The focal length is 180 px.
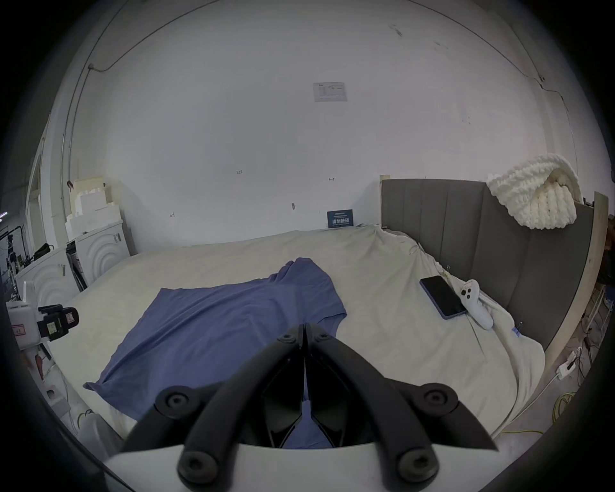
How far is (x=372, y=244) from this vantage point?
0.783m

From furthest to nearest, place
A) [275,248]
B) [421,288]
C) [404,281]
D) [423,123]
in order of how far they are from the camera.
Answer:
[423,123] → [275,248] → [404,281] → [421,288]

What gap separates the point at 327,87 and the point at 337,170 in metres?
0.608

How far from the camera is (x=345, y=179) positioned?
113.6 centimetres

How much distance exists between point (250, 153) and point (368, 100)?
35.46 inches

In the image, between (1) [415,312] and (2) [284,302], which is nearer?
(1) [415,312]

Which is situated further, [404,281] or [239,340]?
[404,281]

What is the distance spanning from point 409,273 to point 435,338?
0.836 feet

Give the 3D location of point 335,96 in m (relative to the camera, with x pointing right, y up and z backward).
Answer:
(0.186, 1.007, -0.943)

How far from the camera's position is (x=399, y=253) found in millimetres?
656

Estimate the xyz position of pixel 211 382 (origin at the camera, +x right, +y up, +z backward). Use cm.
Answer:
(-18.4, -26.0, -25.1)

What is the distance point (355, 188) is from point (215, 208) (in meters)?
0.988

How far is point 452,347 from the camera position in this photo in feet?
0.827

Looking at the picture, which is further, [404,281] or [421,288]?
[404,281]

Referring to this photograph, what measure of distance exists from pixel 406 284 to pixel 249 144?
118.0 centimetres

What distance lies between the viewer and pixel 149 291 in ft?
1.830

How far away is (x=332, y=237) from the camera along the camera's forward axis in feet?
3.173

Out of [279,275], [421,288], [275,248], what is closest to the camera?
[421,288]

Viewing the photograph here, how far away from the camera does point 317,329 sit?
0.096 m

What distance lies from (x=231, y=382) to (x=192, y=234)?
58.11 inches

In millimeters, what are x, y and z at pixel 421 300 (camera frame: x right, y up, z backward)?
(296, -142, -403)

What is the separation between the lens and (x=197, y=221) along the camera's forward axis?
1.203 meters

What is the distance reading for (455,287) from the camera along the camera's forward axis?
388 millimetres
